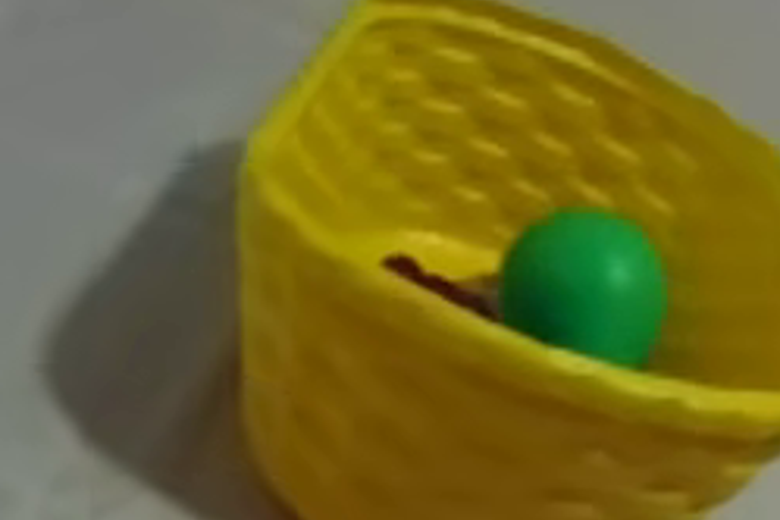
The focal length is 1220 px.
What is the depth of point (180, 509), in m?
0.38
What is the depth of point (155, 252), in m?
0.49
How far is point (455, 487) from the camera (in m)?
0.34
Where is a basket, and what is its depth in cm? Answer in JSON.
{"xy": [518, 374], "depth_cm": 31.1}
